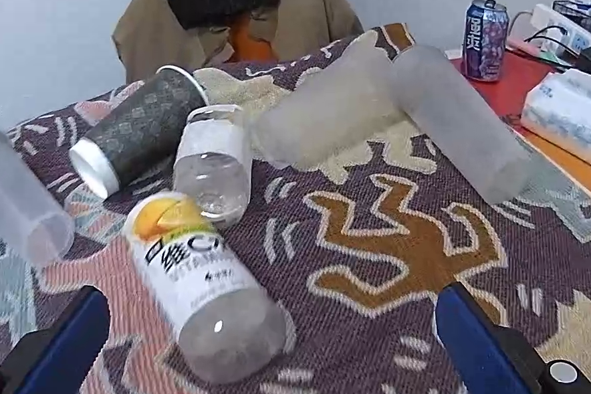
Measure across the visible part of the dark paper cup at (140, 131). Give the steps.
Actual size ≈ 7.1 cm
Endpoints: (117, 105), (164, 159)
Size in the image = √((164 - 117)² + (159 - 105)²) = 72 px
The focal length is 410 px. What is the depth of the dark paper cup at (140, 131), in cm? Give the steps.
Distance from the camera = focal length × actual size / size in the image = 410 × 7.1 / 72 = 40.4 cm
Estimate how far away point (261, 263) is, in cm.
31.2
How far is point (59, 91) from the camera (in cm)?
160.4
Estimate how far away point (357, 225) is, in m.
0.336
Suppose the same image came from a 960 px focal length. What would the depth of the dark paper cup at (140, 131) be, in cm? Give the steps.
Distance from the camera = focal length × actual size / size in the image = 960 × 7.1 / 72 = 94.7 cm
